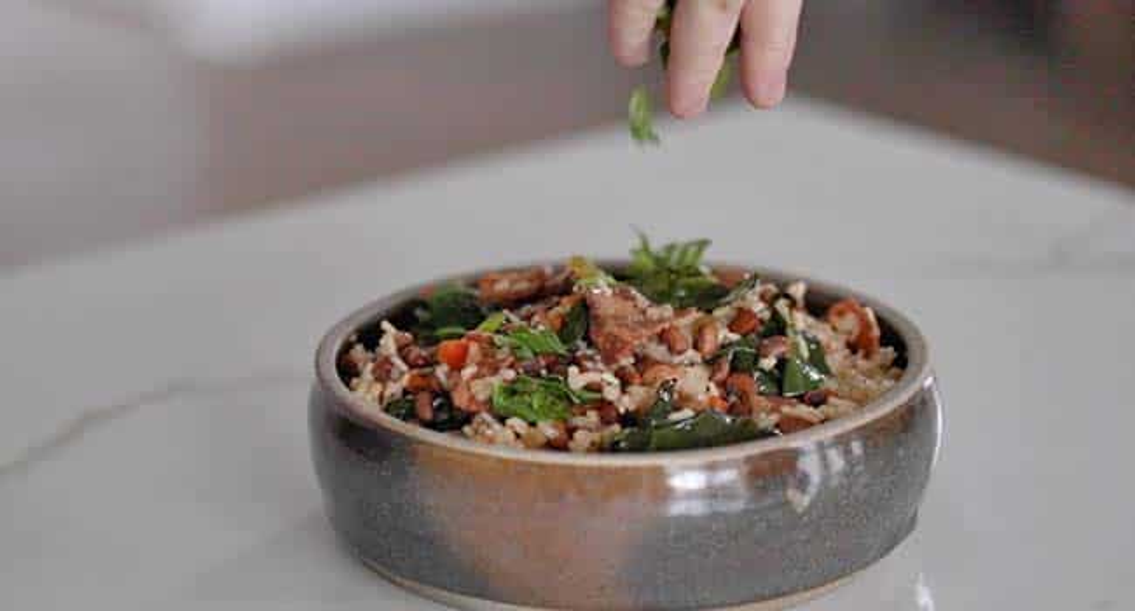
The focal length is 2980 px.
- How long is the green garnish @ column 538, row 398 at its longest point?
A) 5.6 centimeters
B) 3.0 centimeters
- B) 3.0 centimeters
- From where this photo was taken, how far away is the food in bowl?
A) 85.8 centimeters
B) 58.4 centimeters
- A) 85.8 centimeters
- The bowl rim @ column 676, row 458 length?
A) 17.6 centimeters
B) 11.8 centimeters
C) 7.9 centimeters
D) 5.3 centimeters
- A) 17.6 centimeters
- In this image, is the meat piece @ column 624, row 322 narrower than 1 centimeter?
A) Yes
B) No
- B) No
- What's the spatial distance between the green leafy vegetable @ column 688, row 433 and the meat piece @ column 624, row 322?
A) 10.6 centimeters
B) 5.5 centimeters
- B) 5.5 centimeters
- What's the biggest dimension of the food in bowl?
A) 16.2 centimeters
B) 9.1 centimeters
C) 5.2 centimeters
- A) 16.2 centimeters
